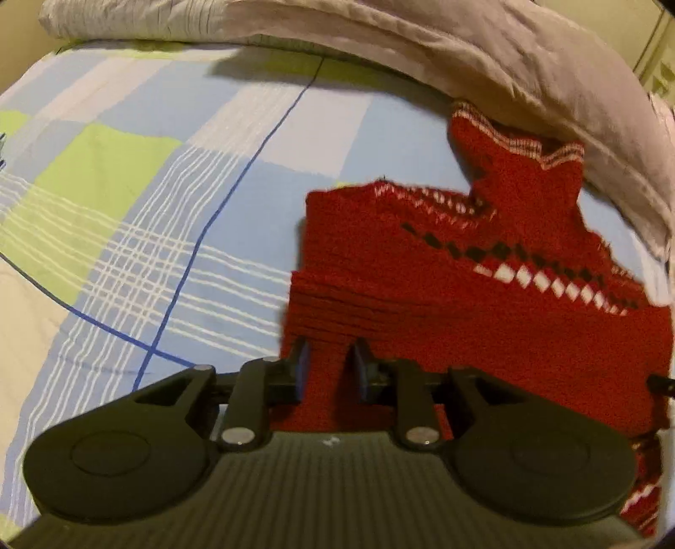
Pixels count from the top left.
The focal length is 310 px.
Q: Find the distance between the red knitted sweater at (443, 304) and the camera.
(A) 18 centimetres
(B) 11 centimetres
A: (A) 18 centimetres
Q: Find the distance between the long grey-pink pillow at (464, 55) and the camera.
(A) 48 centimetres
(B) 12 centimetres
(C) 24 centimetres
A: (C) 24 centimetres
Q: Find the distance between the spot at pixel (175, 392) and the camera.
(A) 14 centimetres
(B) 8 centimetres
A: (B) 8 centimetres
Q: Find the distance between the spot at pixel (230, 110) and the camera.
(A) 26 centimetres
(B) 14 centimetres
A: (A) 26 centimetres
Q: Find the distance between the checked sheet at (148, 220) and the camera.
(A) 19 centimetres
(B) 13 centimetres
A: (A) 19 centimetres
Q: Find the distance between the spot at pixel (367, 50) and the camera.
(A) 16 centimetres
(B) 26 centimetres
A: (B) 26 centimetres
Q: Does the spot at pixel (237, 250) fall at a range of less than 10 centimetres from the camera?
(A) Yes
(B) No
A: (B) No
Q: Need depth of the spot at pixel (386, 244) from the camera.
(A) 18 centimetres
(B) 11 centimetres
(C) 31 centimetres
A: (A) 18 centimetres
